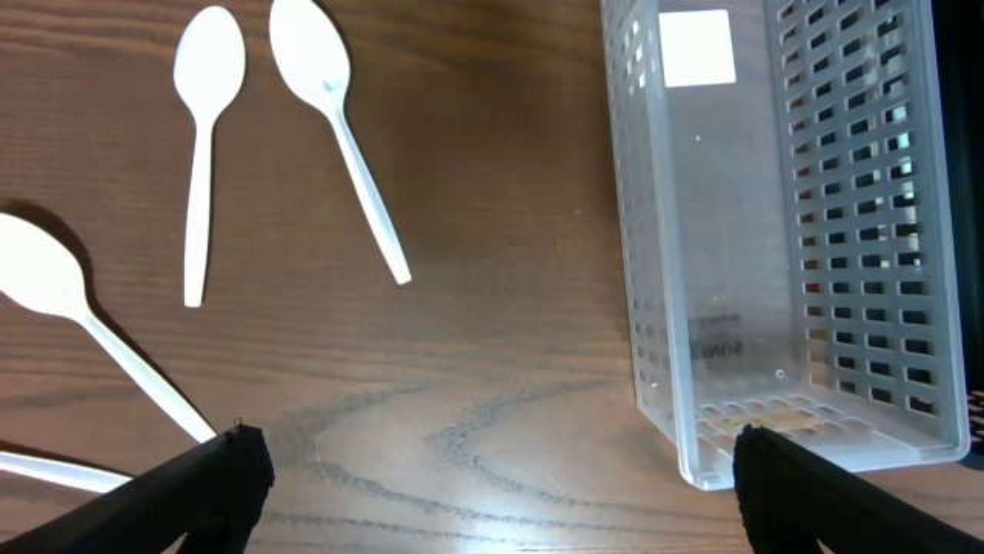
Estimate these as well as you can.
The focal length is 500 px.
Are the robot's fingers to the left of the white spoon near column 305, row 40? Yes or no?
no

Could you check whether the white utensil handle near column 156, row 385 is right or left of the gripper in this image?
left

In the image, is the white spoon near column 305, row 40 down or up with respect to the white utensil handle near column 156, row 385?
up

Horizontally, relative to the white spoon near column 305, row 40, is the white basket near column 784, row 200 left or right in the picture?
right

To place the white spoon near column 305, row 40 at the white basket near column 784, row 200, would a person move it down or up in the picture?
down

